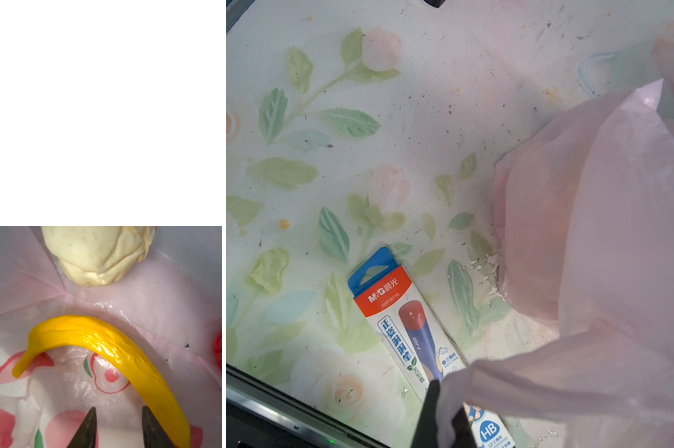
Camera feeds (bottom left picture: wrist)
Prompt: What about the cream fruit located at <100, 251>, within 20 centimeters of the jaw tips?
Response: yes

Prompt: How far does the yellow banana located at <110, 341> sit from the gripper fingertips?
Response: roughly 2.1 inches

